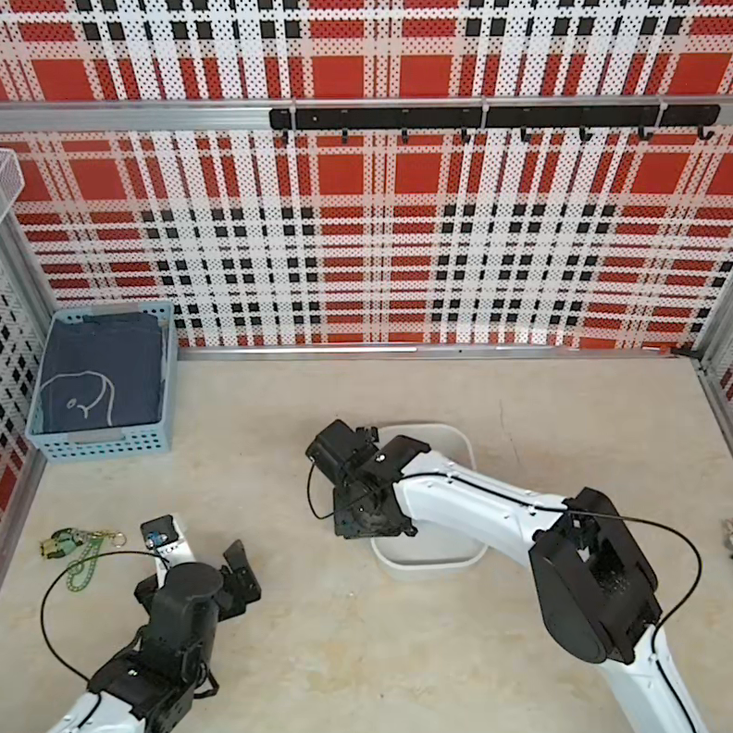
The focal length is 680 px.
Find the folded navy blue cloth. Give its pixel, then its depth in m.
(100, 373), 1.096 m
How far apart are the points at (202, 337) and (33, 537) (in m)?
0.466
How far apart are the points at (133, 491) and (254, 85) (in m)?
0.624
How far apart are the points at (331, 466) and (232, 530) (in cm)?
27.6
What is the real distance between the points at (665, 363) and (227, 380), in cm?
81.3
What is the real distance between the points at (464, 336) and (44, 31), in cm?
79.8
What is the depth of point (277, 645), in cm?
89.7
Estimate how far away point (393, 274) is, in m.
1.172
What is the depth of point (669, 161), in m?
0.998
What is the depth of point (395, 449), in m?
0.737
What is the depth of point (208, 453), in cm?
111.1
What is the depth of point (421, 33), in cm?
85.3
